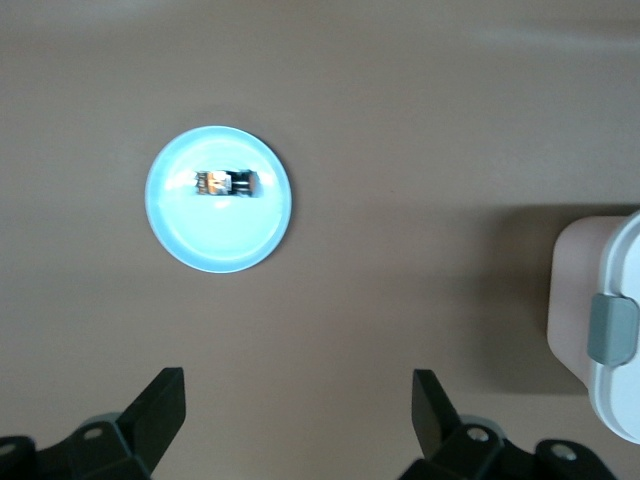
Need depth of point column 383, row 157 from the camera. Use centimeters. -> Approx. 49.2 centimeters.
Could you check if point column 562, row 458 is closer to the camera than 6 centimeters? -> No.
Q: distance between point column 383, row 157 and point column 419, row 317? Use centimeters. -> Approx. 21.6 centimeters.
